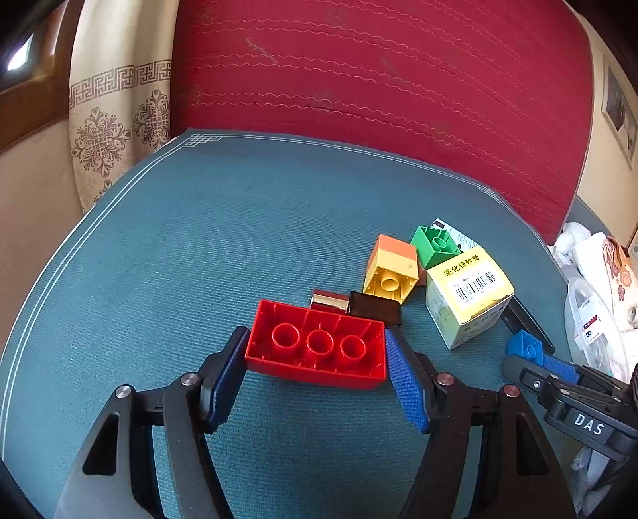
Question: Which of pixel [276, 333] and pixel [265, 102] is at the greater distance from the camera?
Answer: pixel [265, 102]

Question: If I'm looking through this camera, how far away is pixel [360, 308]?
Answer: 0.144m

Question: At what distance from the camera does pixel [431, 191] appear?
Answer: 0.359m

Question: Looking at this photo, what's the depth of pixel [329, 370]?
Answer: 0.104m

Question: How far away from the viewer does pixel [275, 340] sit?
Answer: 0.100m

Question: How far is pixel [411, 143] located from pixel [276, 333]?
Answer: 0.604m

